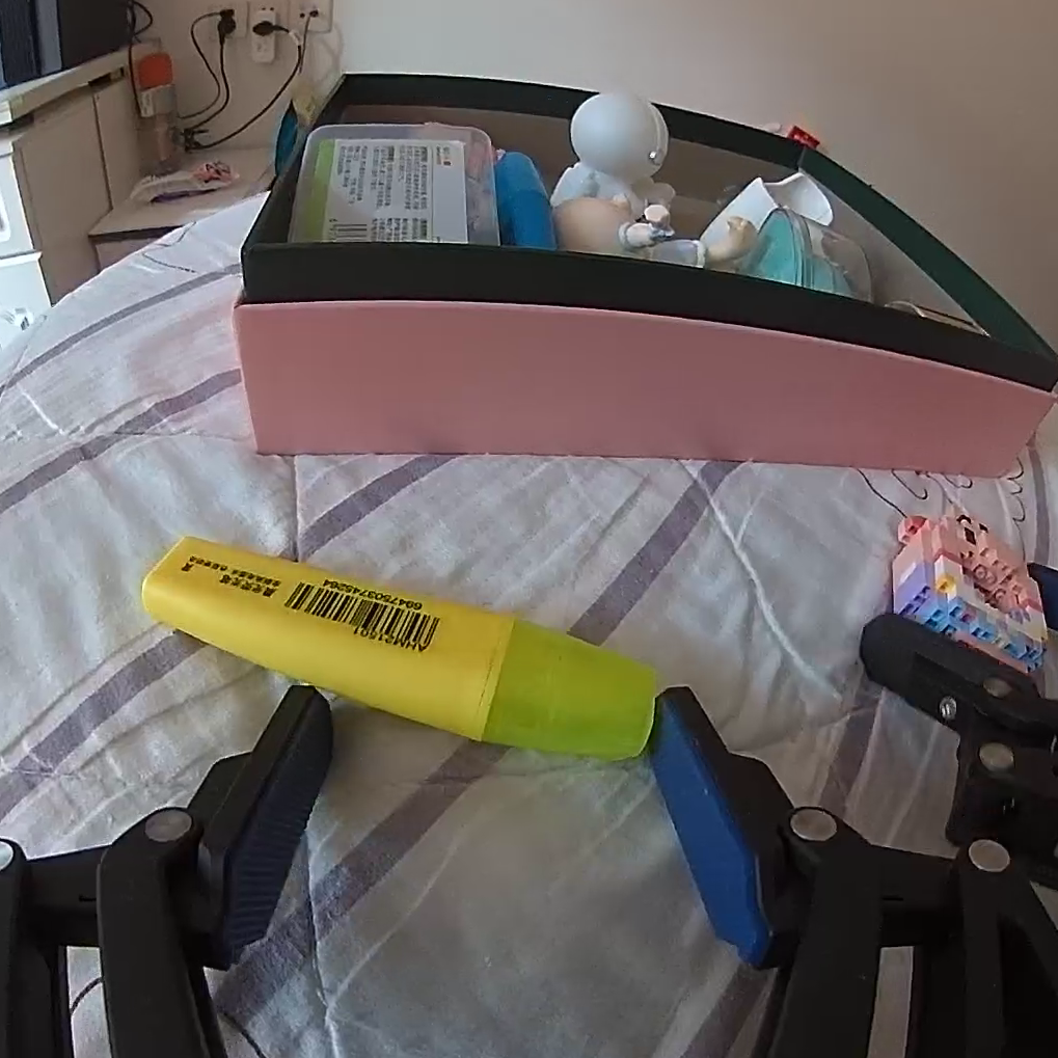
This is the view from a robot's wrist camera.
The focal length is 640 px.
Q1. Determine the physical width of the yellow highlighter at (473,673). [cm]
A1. 2.1 cm

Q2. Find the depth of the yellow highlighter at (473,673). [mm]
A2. 104 mm

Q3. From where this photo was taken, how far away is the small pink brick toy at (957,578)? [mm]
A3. 131 mm

